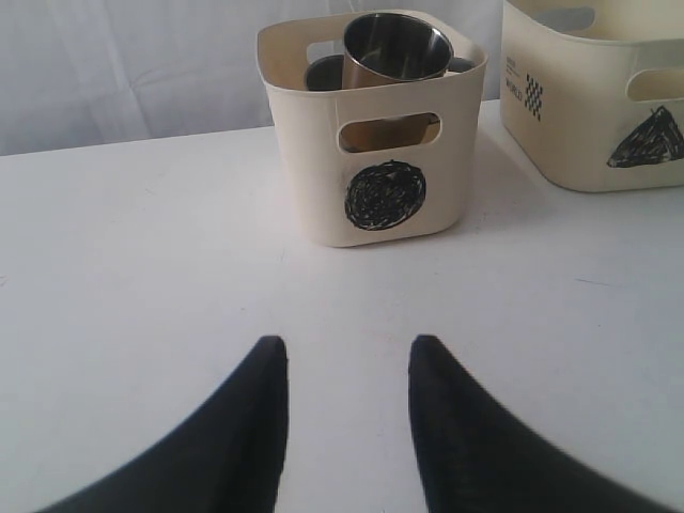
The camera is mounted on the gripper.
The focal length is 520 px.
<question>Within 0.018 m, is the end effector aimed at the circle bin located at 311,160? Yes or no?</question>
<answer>no</answer>
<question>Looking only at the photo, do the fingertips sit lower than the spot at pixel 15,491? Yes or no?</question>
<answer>no</answer>
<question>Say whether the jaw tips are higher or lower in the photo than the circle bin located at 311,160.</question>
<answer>lower</answer>
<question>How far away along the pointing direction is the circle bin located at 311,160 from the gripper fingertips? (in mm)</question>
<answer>336</answer>
